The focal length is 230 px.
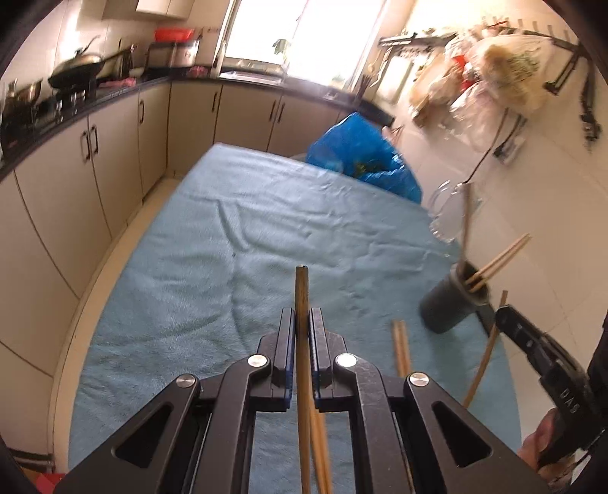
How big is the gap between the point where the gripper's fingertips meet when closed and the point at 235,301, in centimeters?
15.1

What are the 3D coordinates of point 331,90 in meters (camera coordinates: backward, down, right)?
(-1.531, -1.321, 0.239)

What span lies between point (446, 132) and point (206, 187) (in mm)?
977

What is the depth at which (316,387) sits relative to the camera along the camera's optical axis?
72 mm

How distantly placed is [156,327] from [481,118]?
0.978 m

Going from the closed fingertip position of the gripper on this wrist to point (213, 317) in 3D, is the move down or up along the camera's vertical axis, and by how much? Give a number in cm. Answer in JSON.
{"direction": "down", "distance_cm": 3.4}

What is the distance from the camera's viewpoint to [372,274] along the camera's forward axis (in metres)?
0.362

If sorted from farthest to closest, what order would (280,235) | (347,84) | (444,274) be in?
1. (347,84)
2. (444,274)
3. (280,235)

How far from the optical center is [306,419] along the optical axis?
0.352 ft

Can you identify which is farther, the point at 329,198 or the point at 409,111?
the point at 409,111

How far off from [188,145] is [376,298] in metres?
1.567

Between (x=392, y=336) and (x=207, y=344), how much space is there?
0.777 ft

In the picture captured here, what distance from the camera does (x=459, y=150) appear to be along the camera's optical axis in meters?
0.699

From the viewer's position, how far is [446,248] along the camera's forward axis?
0.514 meters

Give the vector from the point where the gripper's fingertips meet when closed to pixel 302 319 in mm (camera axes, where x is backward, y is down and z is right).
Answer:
(11, -1, 1)

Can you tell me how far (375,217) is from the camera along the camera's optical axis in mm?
489

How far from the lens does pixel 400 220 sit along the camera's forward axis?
51.9cm

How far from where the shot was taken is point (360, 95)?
1.505m

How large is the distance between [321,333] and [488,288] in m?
0.337

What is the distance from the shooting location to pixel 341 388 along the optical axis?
2.80 inches

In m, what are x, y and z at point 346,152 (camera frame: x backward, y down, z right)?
(-0.776, -0.366, 0.161)

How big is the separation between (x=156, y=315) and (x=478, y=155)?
972mm

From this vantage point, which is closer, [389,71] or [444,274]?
[444,274]

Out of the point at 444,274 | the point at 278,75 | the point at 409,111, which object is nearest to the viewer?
the point at 444,274

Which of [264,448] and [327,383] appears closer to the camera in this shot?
[327,383]

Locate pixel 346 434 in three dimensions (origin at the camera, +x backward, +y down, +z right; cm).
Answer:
(-18.7, 18.7, 4.6)

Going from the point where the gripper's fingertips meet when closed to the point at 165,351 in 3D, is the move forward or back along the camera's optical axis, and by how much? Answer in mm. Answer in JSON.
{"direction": "forward", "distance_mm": 60}
